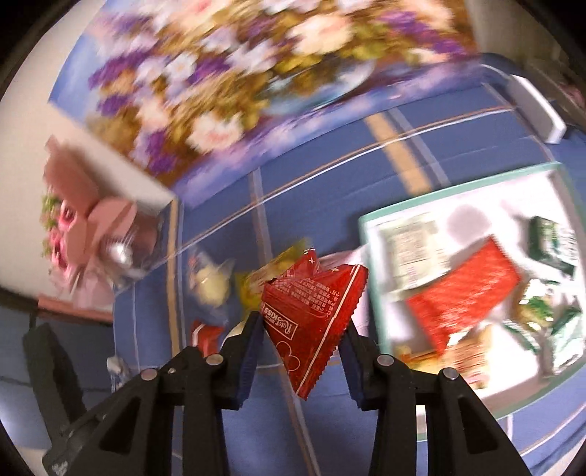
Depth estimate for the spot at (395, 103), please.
10 in.
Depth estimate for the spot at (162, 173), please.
12 in.
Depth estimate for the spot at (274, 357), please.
10 in.
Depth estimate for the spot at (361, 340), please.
4 in.
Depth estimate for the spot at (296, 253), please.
9 in.
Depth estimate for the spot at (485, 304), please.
6 in.
